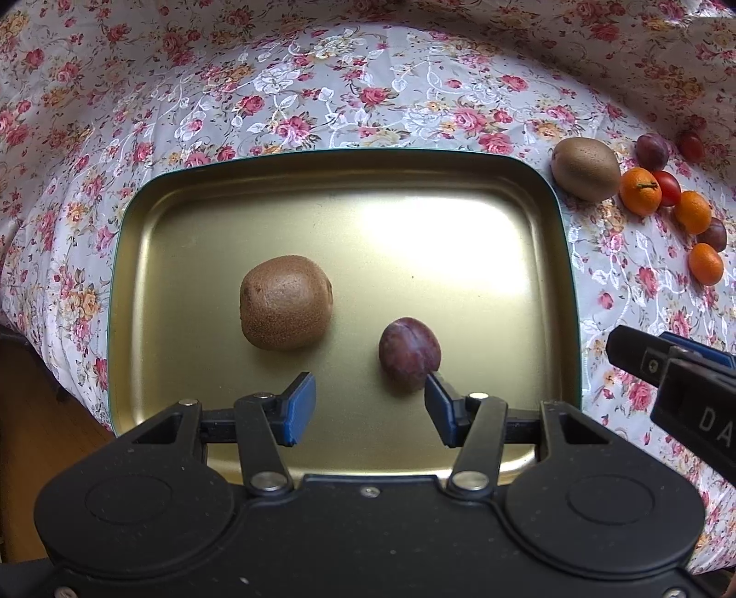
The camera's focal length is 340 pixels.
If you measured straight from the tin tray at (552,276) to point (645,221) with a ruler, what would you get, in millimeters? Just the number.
137
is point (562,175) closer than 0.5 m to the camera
yes
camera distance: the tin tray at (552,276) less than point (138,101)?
yes
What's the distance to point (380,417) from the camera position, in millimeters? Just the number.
210
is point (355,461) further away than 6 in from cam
yes
